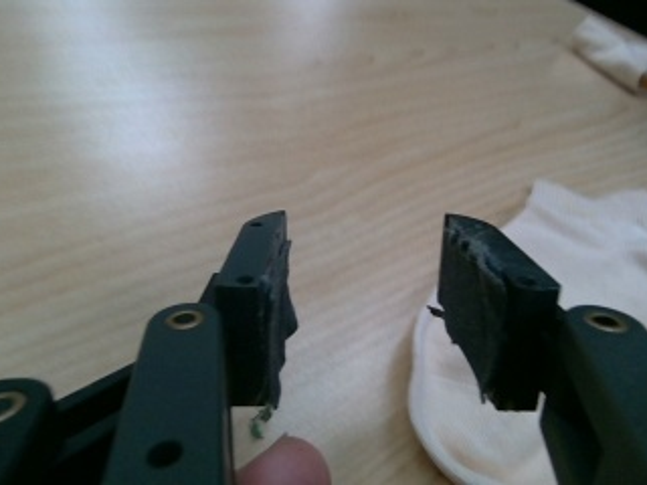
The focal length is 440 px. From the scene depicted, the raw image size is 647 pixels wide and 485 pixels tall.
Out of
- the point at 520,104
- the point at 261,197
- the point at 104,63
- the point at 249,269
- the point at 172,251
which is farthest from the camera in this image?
the point at 520,104

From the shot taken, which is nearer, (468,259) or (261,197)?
(468,259)

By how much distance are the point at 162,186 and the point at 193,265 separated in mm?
41

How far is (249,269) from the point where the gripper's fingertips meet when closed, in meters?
0.041

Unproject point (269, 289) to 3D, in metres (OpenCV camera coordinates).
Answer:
(-0.010, 0.009, 0.080)

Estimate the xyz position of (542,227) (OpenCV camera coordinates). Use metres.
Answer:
(0.094, -0.006, 0.189)

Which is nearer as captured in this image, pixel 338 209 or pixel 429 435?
pixel 429 435

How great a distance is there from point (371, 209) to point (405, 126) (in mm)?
77

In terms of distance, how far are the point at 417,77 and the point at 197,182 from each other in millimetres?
178

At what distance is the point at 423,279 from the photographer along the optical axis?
168mm

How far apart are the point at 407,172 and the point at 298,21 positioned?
0.543ft

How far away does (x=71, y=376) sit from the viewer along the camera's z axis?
0.117m

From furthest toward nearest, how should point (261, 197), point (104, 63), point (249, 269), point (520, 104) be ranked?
1. point (520, 104)
2. point (104, 63)
3. point (261, 197)
4. point (249, 269)

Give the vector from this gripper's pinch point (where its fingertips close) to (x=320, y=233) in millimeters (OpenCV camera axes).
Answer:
(-10, -11, 59)

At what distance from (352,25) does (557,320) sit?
308mm

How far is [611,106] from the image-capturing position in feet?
1.074

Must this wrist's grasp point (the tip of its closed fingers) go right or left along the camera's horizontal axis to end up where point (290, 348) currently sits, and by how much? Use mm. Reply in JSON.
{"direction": "left", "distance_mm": 19}

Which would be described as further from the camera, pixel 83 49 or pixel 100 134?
pixel 83 49

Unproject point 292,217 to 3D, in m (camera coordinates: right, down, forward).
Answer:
(-0.012, -0.010, 0.175)

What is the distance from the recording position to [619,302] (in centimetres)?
17.0

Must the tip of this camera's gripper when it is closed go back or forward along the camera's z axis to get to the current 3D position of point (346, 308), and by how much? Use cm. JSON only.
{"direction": "forward", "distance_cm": 3.8}

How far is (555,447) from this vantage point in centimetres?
7.0

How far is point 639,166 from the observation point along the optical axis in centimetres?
27.0

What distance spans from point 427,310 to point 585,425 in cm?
9.1

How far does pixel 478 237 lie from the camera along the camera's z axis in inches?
3.64

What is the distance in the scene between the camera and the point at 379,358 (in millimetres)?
141

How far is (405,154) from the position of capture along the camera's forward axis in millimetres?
223
